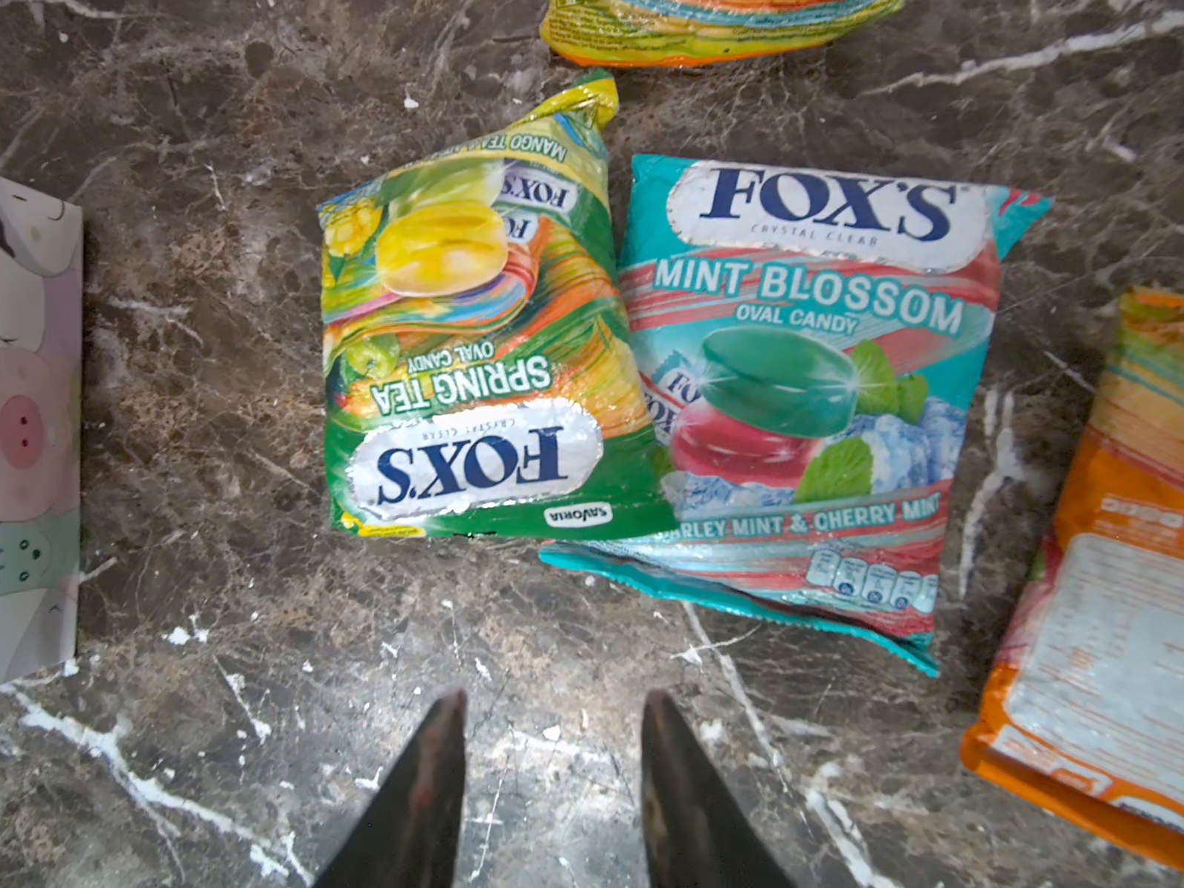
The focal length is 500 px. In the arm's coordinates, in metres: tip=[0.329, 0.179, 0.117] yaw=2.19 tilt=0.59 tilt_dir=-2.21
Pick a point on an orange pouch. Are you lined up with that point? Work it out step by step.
Orange pouch: pixel (1137, 584)
Where the gripper would land: (599, 597)
Error right in the picture ≈ 0.158 m
Error up in the picture ≈ 0.015 m
Picture right, in the arm's axes = (cos(yaw), sin(yaw)) = (cos(2.19), sin(2.19)) = (-0.580, 0.814)
Picture up, in the arm's axes = (-sin(yaw), cos(yaw)) = (-0.814, -0.580)
Move = error right × picture right + error up × picture up = 0.158 × (-0.580, 0.814) + 0.015 × (-0.814, -0.580) = (-0.104, 0.120) m
New position = tip + move = (0.329, 0.179) + (-0.104, 0.120) = (0.225, 0.299) m
Distance to move = √((-0.104)² + 0.120²) = 0.159 m
Lined up (within 0.02 m)? 0.159 ≥ 0.02, so no
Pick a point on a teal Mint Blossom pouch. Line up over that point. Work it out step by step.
Teal Mint Blossom pouch: pixel (804, 366)
Where the gripper would land: (599, 597)
Error right in the picture ≈ 0.070 m
Error up in the picture ≈ 0.077 m
Picture right, in the arm's axes = (cos(yaw), sin(yaw)) = (cos(2.19), sin(2.19)) = (-0.580, 0.814)
Picture up, in the arm's axes = (-sin(yaw), cos(yaw)) = (-0.814, -0.580)
Move = error right × picture right + error up × picture up = 0.070 × (-0.580, 0.814) + 0.077 × (-0.814, -0.580) = (-0.103, 0.012) m
New position = tip + move = (0.329, 0.179) + (-0.103, 0.012) = (0.226, 0.191) m
Distance to move = √((-0.103)² + 0.012²) = 0.104 m
Lined up before moving (within 0.02 m)? 0.104 ≥ 0.02, so no
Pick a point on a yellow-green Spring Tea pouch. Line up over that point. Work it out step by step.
Yellow-green Spring Tea pouch: pixel (464, 343)
Where the gripper would land: (599, 597)
Error right in the picture ≈ -0.041 m
Error up in the picture ≈ 0.087 m
Picture right, in the arm's axes = (cos(yaw), sin(yaw)) = (cos(2.19), sin(2.19)) = (-0.580, 0.814)
Picture up, in the arm's axes = (-sin(yaw), cos(yaw)) = (-0.814, -0.580)
Move = error right × picture right + error up × picture up = -0.041 × (-0.580, 0.814) + 0.087 × (-0.814, -0.580) = (-0.047, -0.084) m
New position = tip + move = (0.329, 0.179) + (-0.047, -0.084) = (0.282, 0.095) m
Distance to move = √((-0.047)² + (-0.084)²) = 0.096 m
Lined up before moving (within 0.02 m)? 0.096 ≥ 0.02, so no
